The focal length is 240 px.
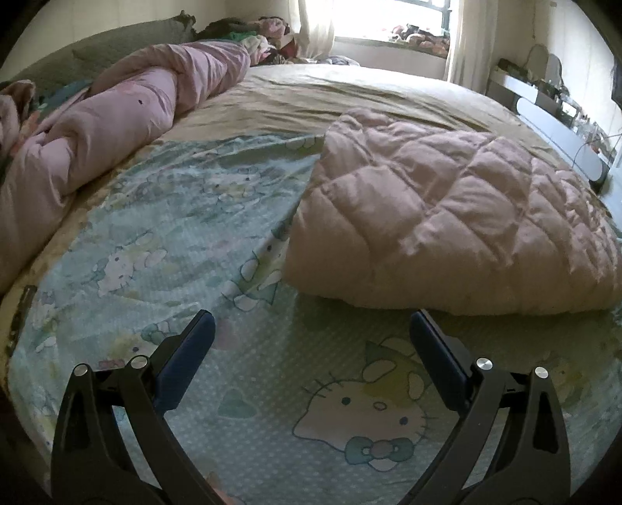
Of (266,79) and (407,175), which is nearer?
(407,175)

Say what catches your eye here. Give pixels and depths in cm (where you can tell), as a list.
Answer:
- light blue cartoon-cat sheet [187, 233]: 27.9 cm
- rolled pink duvet [117, 121]
- tan bedspread [350, 89]: 68.0 cm
- pale pink quilted comforter [459, 218]: 15.9 cm

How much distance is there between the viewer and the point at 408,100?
0.616 m

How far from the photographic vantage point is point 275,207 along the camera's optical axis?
297mm

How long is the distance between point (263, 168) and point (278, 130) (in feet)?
0.472

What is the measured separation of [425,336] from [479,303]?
4.10 inches

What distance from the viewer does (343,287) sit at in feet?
0.541

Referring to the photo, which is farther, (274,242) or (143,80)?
(143,80)

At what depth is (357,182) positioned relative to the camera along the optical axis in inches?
7.02

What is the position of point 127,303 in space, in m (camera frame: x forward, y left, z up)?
(0.206, 0.206, -0.063)

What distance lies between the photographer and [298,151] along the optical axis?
14.83 inches

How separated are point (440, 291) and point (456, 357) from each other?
0.305ft

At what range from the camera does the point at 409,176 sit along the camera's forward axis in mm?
196

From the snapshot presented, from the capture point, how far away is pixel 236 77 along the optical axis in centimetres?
77.8

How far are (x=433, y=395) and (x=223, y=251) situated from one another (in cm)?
24.9

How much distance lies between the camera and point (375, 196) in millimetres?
169

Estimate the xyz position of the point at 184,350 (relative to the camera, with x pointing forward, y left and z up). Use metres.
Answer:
(0.075, 0.047, -0.039)

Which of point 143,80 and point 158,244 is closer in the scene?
point 158,244
